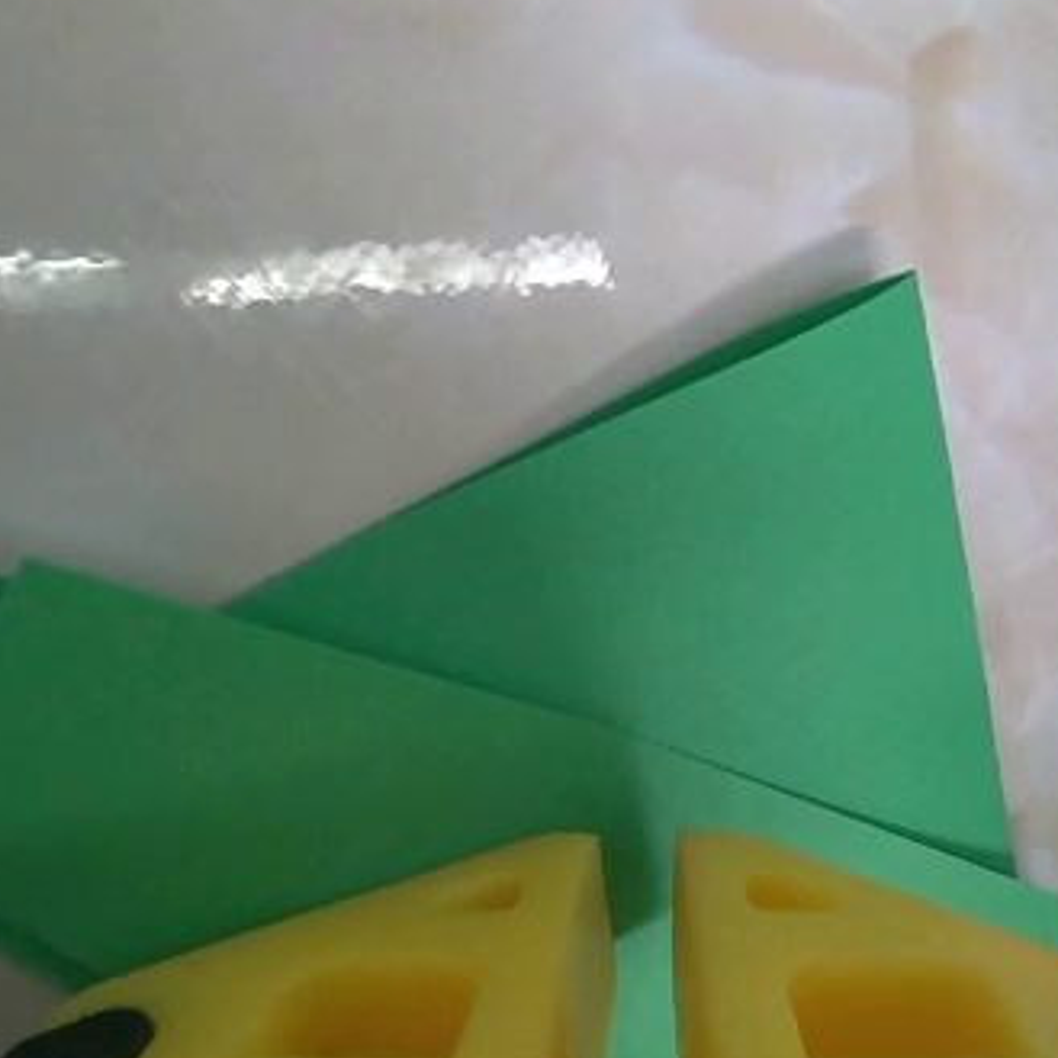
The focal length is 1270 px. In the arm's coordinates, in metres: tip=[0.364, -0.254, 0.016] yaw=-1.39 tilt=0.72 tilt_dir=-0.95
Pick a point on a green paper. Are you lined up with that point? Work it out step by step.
Green paper: at (146, 779)
Going straight down, the gripper lands at: (621, 876)
Offset right in the image ≈ -0.035 m
Offset up in the image ≈ 0.016 m
Image right, in the arm's axes = (cos(yaw), sin(yaw)) = (cos(-1.39), sin(-1.39)) = (0.180, -0.984)
Image up, in the arm's axes = (-sin(yaw), cos(yaw)) = (0.984, 0.180)
Move = offset right × image right + offset up × image up = -0.035 × (0.180, -0.984) + 0.016 × (0.984, 0.180) = (0.009, 0.037) m
Goal = tip + move = (0.364, -0.254) + (0.009, 0.037) = (0.373, -0.217) m
Length of the move = √(0.009² + 0.037²) = 0.038 m
Lined up (within 0.02 m)? 0.038 ≥ 0.02, so no
